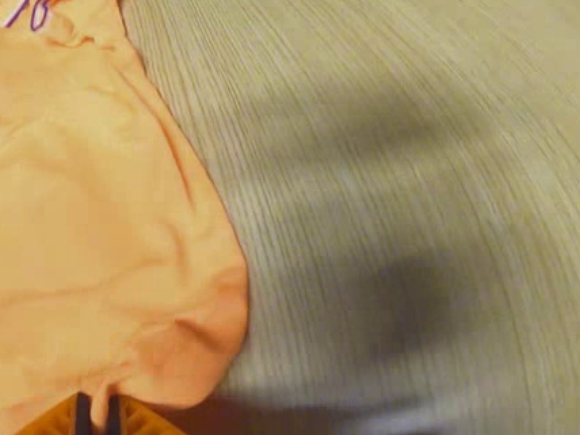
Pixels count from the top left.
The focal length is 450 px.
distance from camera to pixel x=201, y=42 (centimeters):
25.8
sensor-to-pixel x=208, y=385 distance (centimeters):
15.4
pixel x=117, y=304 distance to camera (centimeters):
18.6
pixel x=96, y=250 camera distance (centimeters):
20.1
